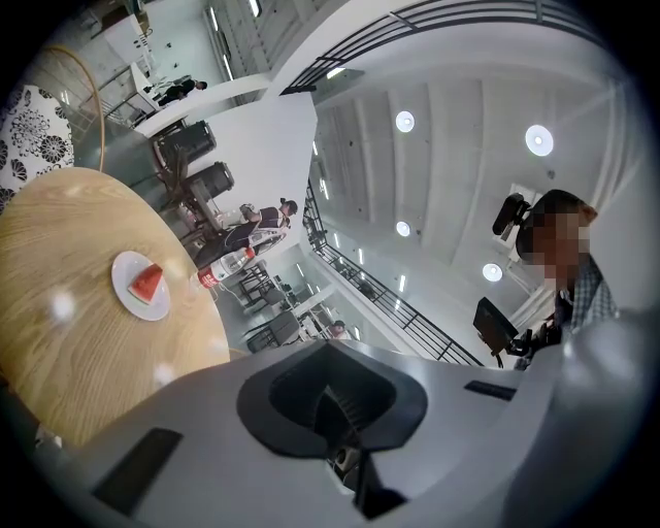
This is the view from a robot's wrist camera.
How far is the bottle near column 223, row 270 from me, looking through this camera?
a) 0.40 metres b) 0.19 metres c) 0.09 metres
a) 0.40 metres
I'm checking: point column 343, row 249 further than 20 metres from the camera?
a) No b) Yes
a) No
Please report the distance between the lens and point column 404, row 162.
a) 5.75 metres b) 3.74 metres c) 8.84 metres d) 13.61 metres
b) 3.74 metres
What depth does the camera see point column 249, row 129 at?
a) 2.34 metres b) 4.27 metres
a) 2.34 metres
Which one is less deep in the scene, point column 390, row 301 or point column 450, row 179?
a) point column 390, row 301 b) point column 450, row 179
b) point column 450, row 179
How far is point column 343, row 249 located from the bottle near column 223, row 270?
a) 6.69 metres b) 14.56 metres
a) 6.69 metres
